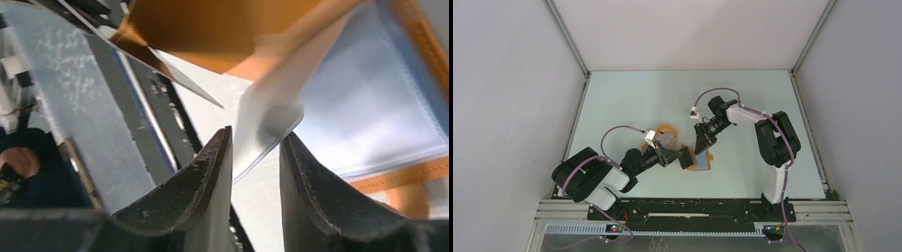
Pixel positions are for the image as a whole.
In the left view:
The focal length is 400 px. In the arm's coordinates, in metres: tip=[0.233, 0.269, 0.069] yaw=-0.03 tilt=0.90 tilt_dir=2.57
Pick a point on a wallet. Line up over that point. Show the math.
Wallet: pixel (234, 0)
Where the gripper would land: (329, 98)
Gap right in the image ~ -0.019 m
Gap up in the image ~ 0.046 m
Image right, in the arm's axes = (cos(yaw), sin(yaw)) = (cos(-0.03), sin(-0.03)) = (1.000, -0.030)
Image up, in the arm's axes = (-sin(yaw), cos(yaw)) = (0.030, 1.000)
Move = gap right * image right + gap up * image up = -0.019 * (1.000, -0.030) + 0.046 * (0.030, 1.000) = (-0.018, 0.047) m
Target = tip + move = (0.233, 0.269) + (-0.018, 0.047) = (0.215, 0.316) m
Length of the move = sqrt((-0.018)**2 + 0.047**2) = 0.050 m
Already lined up (within 0.02 m)? 0.050 >= 0.02, so no
